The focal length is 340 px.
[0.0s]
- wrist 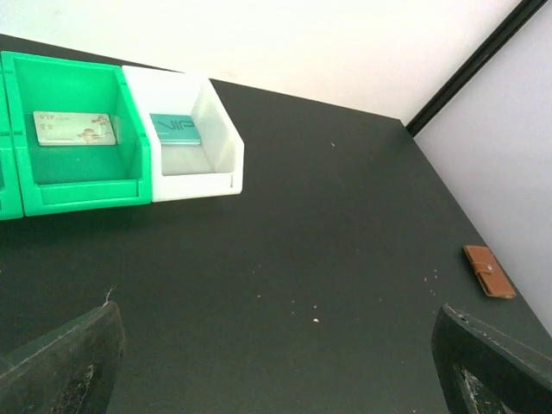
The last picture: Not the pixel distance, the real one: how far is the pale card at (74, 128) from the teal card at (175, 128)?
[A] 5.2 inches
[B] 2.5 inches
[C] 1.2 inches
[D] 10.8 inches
[A] 5.2 inches
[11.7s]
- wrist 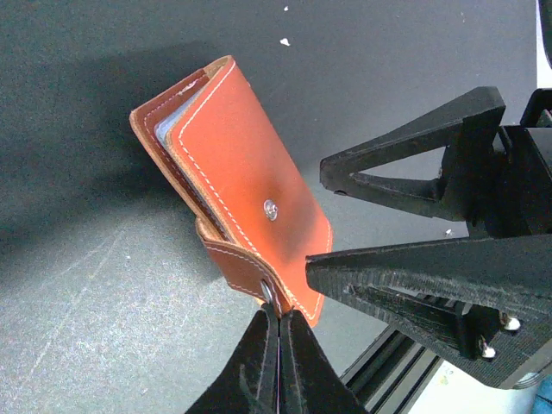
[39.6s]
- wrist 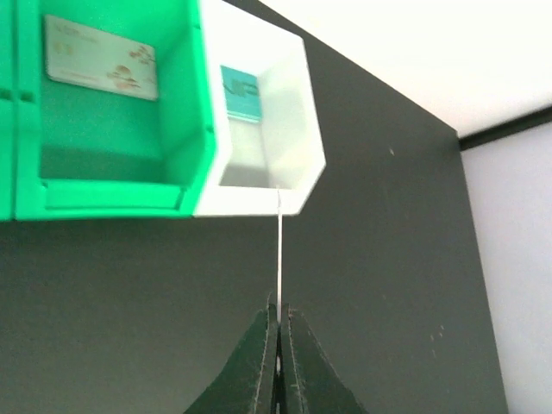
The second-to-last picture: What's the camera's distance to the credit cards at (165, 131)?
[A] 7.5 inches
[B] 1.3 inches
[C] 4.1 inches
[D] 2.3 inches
[C] 4.1 inches
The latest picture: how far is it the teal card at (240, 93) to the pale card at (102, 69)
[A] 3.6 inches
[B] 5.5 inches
[B] 5.5 inches
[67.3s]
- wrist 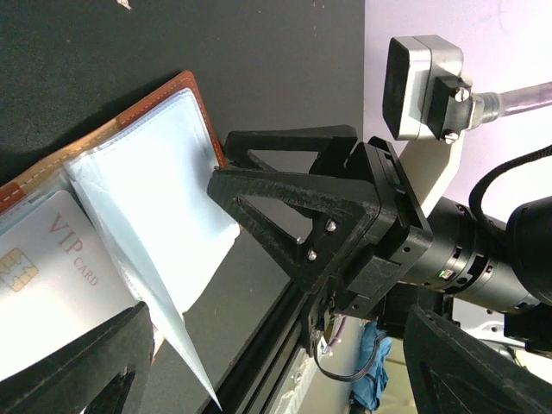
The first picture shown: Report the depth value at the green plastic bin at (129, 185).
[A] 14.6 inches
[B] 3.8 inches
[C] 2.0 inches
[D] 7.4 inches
[A] 14.6 inches
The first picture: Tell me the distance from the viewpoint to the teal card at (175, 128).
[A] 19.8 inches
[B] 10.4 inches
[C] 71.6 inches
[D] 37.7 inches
[A] 19.8 inches
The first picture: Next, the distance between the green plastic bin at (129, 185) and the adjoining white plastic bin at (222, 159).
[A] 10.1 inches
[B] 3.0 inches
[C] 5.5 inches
[C] 5.5 inches
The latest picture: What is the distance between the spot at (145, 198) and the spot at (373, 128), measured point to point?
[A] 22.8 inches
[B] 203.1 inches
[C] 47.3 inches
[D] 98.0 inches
[A] 22.8 inches
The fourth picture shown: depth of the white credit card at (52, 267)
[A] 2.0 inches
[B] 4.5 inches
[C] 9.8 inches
[B] 4.5 inches
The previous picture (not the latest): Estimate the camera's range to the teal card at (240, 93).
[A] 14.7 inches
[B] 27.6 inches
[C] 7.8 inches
[A] 14.7 inches
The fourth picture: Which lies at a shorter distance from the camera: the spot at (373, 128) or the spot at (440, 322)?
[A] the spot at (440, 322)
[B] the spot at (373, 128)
[A] the spot at (440, 322)
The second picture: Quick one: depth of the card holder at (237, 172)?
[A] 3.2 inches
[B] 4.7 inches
[B] 4.7 inches
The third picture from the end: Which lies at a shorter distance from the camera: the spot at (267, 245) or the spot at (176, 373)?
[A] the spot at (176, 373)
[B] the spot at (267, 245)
[B] the spot at (267, 245)
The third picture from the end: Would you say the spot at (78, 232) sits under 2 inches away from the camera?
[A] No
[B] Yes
[A] No
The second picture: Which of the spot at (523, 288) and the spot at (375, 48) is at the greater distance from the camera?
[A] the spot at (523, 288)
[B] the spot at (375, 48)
[B] the spot at (375, 48)
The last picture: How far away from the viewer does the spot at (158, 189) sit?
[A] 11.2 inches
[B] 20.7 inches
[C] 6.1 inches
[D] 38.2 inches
[C] 6.1 inches
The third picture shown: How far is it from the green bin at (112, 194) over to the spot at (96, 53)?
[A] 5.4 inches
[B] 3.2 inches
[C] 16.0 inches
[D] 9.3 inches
[A] 5.4 inches
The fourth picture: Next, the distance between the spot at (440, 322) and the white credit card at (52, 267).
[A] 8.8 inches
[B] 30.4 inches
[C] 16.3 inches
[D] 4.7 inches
[D] 4.7 inches
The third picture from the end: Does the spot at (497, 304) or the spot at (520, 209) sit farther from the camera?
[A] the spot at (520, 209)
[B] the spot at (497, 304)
[A] the spot at (520, 209)
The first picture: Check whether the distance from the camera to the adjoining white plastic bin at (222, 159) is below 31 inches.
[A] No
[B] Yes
[B] Yes
